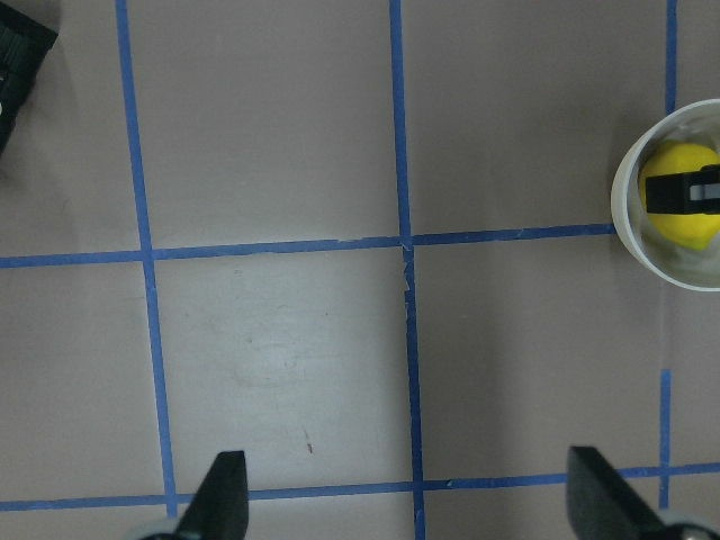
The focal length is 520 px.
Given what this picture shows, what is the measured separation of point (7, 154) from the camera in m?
0.468

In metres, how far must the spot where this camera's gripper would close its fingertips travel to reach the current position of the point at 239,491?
0.051

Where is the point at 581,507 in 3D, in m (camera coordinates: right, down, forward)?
(0.056, 0.062, 0.135)

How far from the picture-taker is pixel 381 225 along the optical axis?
0.478 m

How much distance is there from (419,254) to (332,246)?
8.0cm

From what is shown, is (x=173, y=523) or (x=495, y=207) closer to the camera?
(x=495, y=207)

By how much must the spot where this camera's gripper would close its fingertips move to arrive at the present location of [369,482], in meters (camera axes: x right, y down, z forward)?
(-0.007, 0.149, 0.347)

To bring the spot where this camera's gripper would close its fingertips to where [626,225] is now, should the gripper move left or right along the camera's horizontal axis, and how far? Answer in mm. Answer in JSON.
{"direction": "right", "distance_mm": 197}

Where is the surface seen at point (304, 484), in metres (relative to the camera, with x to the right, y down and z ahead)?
(-0.059, 0.210, 0.507)

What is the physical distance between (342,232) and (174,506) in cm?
31.6

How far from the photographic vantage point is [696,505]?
1.680 feet

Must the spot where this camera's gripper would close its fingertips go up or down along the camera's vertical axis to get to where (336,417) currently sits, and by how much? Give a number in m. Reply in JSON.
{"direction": "down", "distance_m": 0.084}

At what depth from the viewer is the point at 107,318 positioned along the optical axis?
48.7 cm

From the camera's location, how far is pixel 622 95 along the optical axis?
46.5 centimetres

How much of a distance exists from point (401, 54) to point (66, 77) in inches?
11.72

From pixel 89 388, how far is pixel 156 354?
7.4 centimetres

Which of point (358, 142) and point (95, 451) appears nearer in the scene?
point (358, 142)

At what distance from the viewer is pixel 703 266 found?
1.522 feet

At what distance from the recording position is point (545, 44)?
460 millimetres

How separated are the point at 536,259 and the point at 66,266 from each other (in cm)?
43.5

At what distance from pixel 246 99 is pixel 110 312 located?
0.234 m

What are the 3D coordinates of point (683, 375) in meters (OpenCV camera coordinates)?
(0.305, 0.102, 0.497)

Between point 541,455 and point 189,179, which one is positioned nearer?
point 189,179

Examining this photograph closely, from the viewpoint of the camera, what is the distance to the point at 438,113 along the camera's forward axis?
467mm

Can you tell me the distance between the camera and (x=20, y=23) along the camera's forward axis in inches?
17.25
